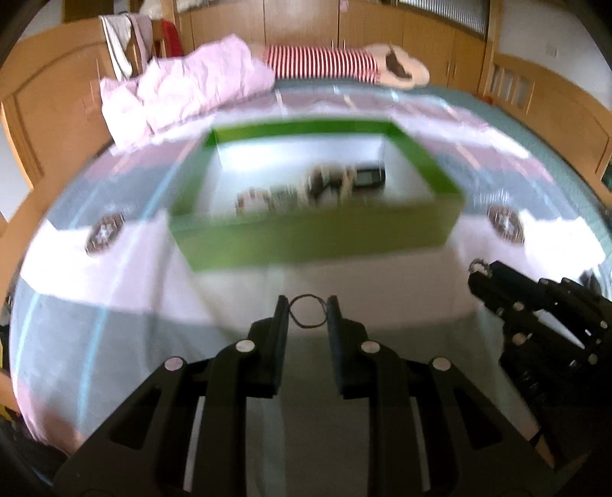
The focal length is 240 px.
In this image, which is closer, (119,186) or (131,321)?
(131,321)

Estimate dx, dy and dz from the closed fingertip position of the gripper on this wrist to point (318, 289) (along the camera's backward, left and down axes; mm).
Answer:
(-77, -11, 7)

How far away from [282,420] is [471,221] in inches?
12.48

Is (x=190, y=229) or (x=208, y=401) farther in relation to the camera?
(x=190, y=229)

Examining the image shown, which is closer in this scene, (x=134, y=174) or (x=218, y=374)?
(x=218, y=374)

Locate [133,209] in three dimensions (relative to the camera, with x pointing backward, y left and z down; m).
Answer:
(-0.284, 0.263, -0.050)

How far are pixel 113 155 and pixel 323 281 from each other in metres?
0.63

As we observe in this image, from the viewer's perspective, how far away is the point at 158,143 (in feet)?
1.42

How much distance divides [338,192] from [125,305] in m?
0.28

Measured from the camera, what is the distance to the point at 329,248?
0.21 meters

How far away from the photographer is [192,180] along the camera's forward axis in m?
0.22

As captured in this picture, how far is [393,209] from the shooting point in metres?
0.18

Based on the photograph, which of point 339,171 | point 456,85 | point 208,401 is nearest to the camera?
point 208,401

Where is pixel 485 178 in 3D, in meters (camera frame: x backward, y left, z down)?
(-0.340, -0.339, -0.122)

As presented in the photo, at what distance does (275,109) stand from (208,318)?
1.705ft

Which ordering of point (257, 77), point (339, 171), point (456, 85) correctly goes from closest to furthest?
point (339, 171)
point (257, 77)
point (456, 85)

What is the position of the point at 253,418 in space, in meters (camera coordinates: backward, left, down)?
(-0.133, 0.039, 0.128)

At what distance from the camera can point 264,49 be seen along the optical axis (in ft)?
2.51

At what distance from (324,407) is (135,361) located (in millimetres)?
166

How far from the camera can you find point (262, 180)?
314 mm

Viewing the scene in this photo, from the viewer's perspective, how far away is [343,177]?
264 mm

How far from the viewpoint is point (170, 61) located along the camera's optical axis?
17.99 inches

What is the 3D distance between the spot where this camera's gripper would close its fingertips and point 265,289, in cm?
8.4

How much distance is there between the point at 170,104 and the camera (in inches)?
17.68

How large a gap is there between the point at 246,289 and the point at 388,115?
54.7cm

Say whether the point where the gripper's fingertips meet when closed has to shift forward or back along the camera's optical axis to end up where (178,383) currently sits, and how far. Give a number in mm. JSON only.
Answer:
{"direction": "back", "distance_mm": 75}

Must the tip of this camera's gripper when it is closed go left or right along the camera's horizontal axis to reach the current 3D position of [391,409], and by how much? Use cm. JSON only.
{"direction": "right", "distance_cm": 2.3}
